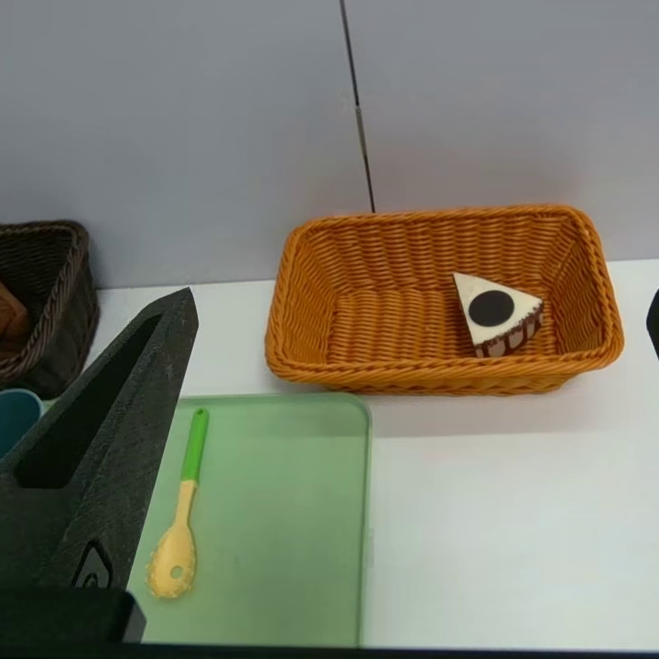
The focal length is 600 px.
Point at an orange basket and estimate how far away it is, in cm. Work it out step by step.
Location: (365, 371)
Edge pixels: (269, 313), (615, 294)
Size in the image = sqrt((615 - 269)^2 + (313 - 294)^2) = 347 px
Actual size: about 30.0 cm
Distance = focal length * actual size / size in the image = 600 * 30.0 / 347 = 51.9 cm
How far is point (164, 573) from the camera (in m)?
0.47
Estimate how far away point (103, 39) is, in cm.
47.4
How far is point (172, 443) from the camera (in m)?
0.56
